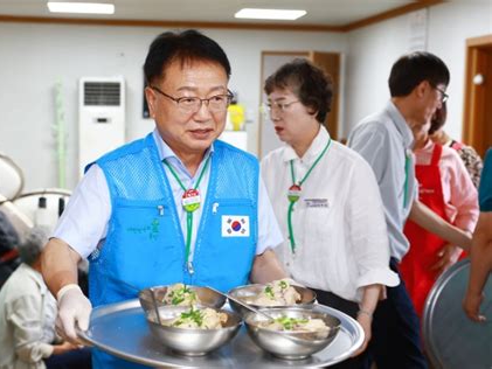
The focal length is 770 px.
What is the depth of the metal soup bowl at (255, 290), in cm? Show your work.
Edges: (229, 305), (314, 292)
Actual span ~ 19.3 cm
Span in pixels = sqrt((314 - 229)**2 + (305 - 292)**2) = 86 px
Depth = focal length * actual span / span in pixels = 770 * 19.3 / 86 = 172.8 cm
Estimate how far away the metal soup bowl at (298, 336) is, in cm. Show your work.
Edges: (244, 322), (341, 322)
Actual span ~ 17.5 cm
Span in pixels = 341 - 244 = 97 px
Depth = focal length * actual span / span in pixels = 770 * 17.5 / 97 = 138.9 cm
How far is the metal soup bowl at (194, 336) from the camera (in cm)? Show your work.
Edges: (145, 315), (242, 322)
Actual span ~ 17.6 cm
Span in pixels = sqrt((242 - 145)**2 + (322 - 315)**2) = 97 px
Depth = focal length * actual span / span in pixels = 770 * 17.6 / 97 = 139.7 cm
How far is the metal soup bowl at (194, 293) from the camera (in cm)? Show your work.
Edges: (138, 299), (223, 296)
Actual span ~ 18.2 cm
Span in pixels = sqrt((223 - 138)**2 + (299 - 296)**2) = 85 px
Depth = focal length * actual span / span in pixels = 770 * 18.2 / 85 = 164.9 cm
